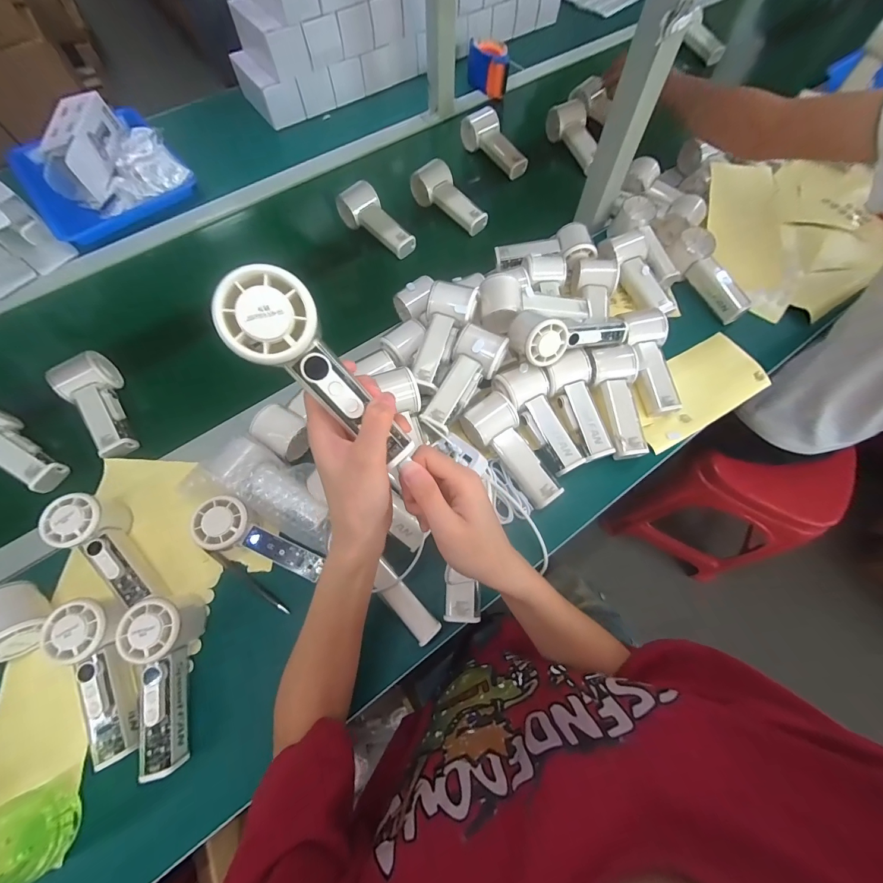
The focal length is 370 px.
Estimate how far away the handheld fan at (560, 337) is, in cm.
49.1
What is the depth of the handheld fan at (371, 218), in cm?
64.0
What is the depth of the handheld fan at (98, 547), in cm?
42.3
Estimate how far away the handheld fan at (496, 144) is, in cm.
71.7
